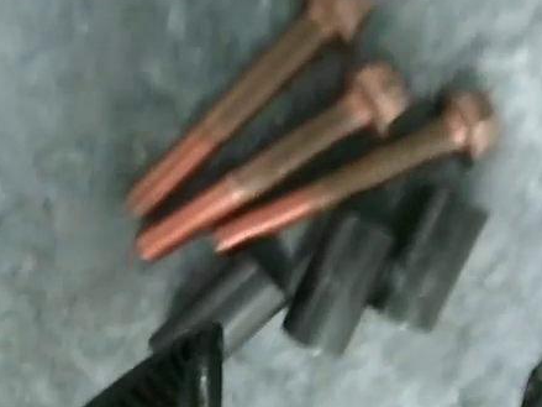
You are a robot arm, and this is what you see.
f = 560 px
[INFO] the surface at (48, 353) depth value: 149 millimetres
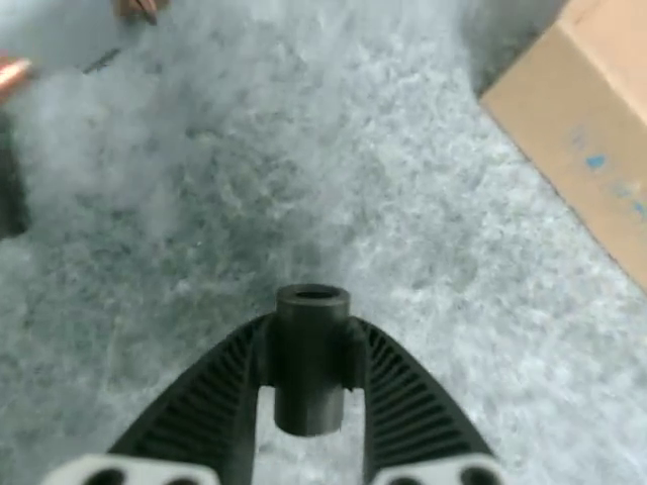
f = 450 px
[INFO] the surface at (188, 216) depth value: 156 millimetres
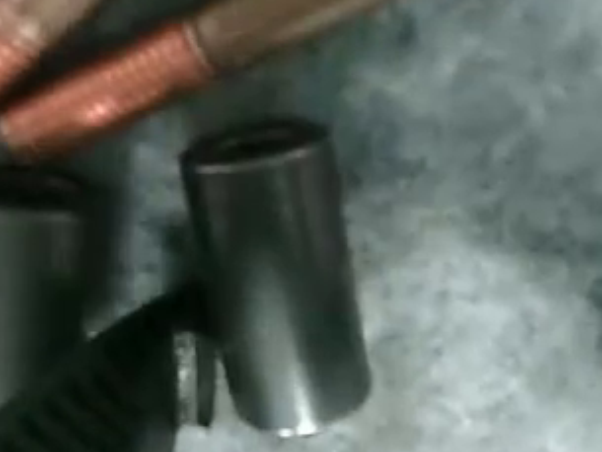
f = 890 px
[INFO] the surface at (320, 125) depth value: 105 millimetres
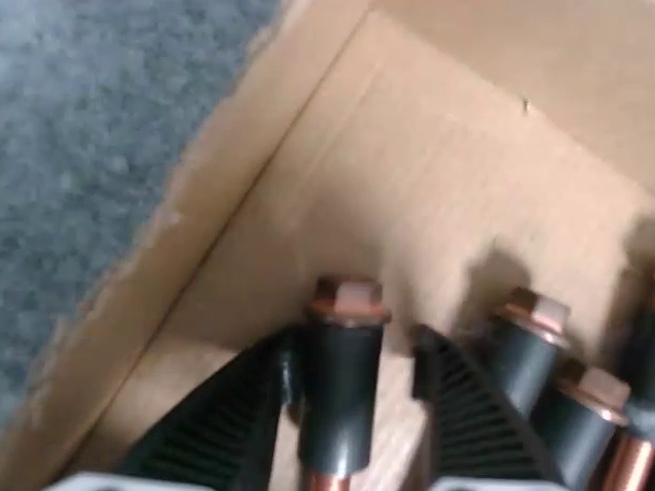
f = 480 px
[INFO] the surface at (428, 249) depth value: 133 millimetres
